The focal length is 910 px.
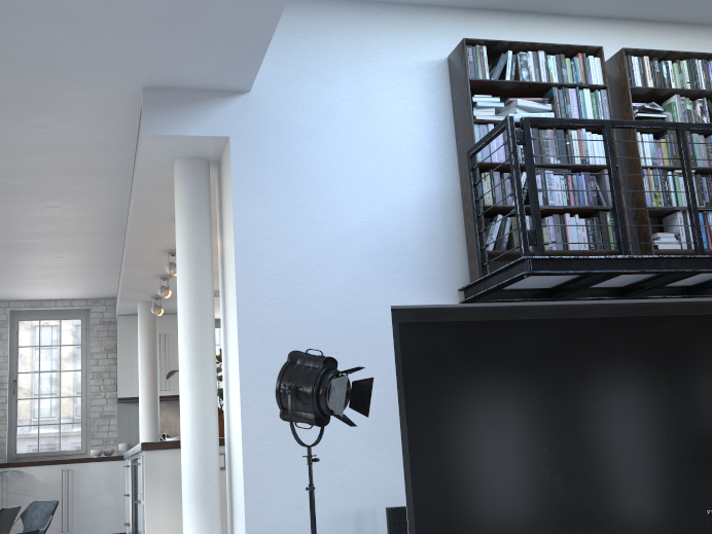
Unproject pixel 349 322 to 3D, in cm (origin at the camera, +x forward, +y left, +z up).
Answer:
(566, 4, -34)

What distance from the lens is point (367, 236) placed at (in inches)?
229

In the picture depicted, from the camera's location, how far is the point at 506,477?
5.84 m

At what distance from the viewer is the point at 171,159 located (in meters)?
6.06

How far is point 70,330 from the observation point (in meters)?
12.3

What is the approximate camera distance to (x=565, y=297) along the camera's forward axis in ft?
19.7

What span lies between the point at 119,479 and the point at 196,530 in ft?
20.7

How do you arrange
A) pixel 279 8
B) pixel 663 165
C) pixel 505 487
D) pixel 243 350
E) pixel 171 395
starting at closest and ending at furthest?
pixel 279 8, pixel 243 350, pixel 505 487, pixel 663 165, pixel 171 395

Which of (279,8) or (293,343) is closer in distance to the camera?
(279,8)

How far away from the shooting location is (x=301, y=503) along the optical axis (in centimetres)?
534

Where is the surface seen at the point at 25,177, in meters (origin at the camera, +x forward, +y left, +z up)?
(7.15, 2.61, 0.71)

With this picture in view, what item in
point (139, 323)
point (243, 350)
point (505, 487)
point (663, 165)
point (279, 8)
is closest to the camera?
point (279, 8)

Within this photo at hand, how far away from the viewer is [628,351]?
20.6ft

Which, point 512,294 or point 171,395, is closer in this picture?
point 512,294

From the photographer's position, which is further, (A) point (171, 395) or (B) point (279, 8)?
(A) point (171, 395)

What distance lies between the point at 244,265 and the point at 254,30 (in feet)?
4.67

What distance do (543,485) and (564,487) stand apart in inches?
5.7

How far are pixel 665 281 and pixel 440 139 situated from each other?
1698 millimetres

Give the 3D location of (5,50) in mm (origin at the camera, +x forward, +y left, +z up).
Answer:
(5000, 1943, 1198)

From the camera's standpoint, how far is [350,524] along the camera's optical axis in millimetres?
5395

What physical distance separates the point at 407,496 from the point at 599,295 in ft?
6.05

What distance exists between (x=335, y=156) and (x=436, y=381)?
158 cm

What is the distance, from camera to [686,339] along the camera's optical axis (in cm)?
642
